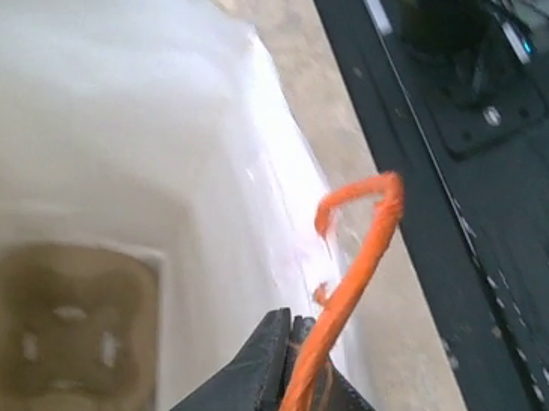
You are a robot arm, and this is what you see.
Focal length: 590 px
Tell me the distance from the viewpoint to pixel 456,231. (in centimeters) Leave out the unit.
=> 38.3
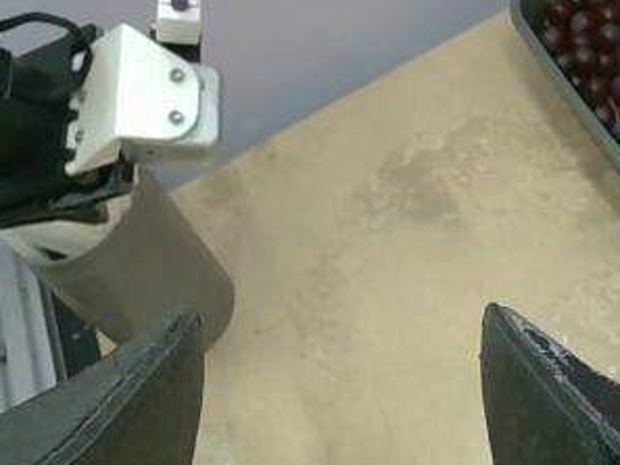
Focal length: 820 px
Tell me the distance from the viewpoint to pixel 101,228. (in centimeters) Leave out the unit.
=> 54.8
